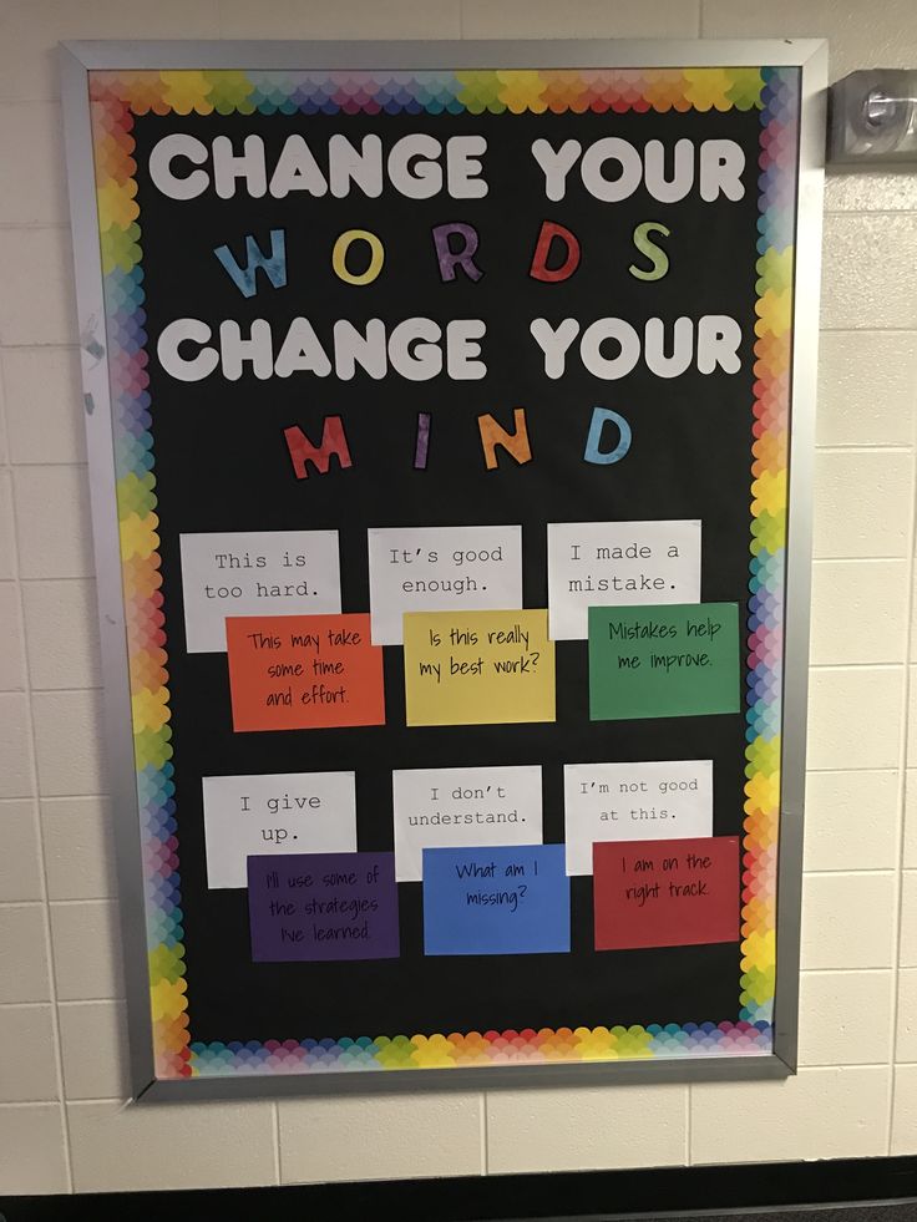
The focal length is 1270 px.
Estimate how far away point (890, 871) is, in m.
2.46
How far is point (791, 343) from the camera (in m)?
2.29
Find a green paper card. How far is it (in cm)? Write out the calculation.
Location: (663, 660)
Opposite edges: (589, 669), (738, 653)
Size in the image = √((738 − 589)² + (669 − 653)²) = 150 px
Real size ≈ 27.7 cm
Distance from the camera = focal length × real size / size in the image = 1270 × 27.7 / 150 = 234.5 cm
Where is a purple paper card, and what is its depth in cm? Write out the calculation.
Location: (323, 907)
Opposite edges: (248, 907), (396, 907)
Size in the image = 396 − 248 = 148 px
Real size ≈ 28.0 cm
Distance from the camera = focal length × real size / size in the image = 1270 × 28.0 / 148 = 240.3 cm
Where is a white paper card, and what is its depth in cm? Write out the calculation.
Location: (256, 579)
Opposite edges: (185, 596), (339, 561)
Size in the image = √((339 − 185)² + (596 − 561)²) = 158 px
Real size ≈ 28.8 cm
Distance from the camera = focal length × real size / size in the image = 1270 × 28.8 / 158 = 231.5 cm
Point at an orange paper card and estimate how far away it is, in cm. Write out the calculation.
Location: (304, 672)
Opposite edges: (229, 665), (381, 679)
Size in the image = √((381 − 229)² + (679 − 665)²) = 153 px
Real size ≈ 28.1 cm
Distance from the camera = focal length × real size / size in the image = 1270 × 28.1 / 153 = 233.2 cm
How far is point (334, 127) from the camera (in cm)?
221.1
